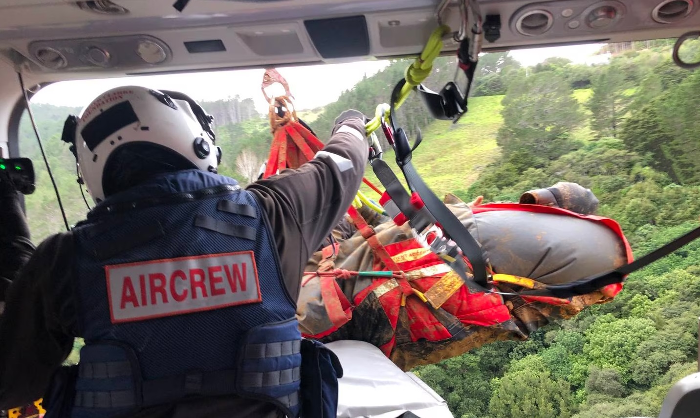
The physical width of the dark grey jacket sleeve @ (313, 197) comes out to 6 inches.
Edge to edge, the white flight helmet spans 11 inches.
From the viewpoint of this photo, the dark grey jacket sleeve @ (313, 197) is 41 inches away.
The direct distance between the white flight helmet @ (140, 127) and the dark grey jacket sleeve @ (313, 197) works out to 14 inches.
